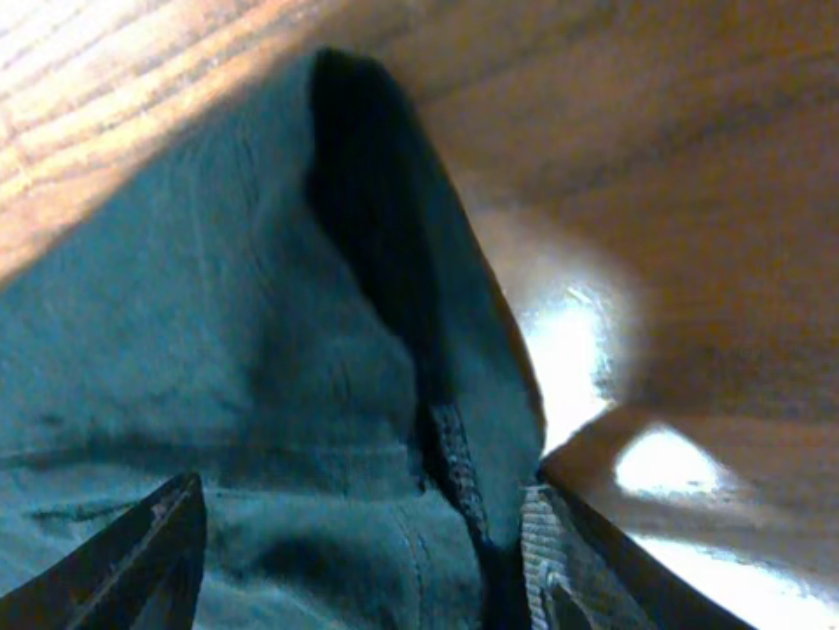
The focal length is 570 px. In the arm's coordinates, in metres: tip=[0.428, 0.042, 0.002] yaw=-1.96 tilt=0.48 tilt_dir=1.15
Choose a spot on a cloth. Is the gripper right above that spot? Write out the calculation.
Cloth: at (256, 338)
Spot straight below the gripper: (384, 493)
Offset right in the picture ≈ -0.028 m
Offset up in the picture ≈ 0.023 m
Picture right, in the arm's axes = (cos(yaw), sin(yaw)) = (cos(-1.96), sin(-1.96)) = (-0.379, -0.925)
Picture up, in the arm's axes = (-sin(yaw), cos(yaw)) = (0.925, -0.379)
Move = offset right × picture right + offset up × picture up = -0.028 × (-0.379, -0.925) + 0.023 × (0.925, -0.379) = (0.032, 0.017) m
Goal = tip + move = (0.428, 0.042) + (0.032, 0.017) = (0.460, 0.059) m
Distance to move = √(0.032² + 0.017²) = 0.036 m
Lined up (within 0.02 m)? 0.036 ≥ 0.02, so no
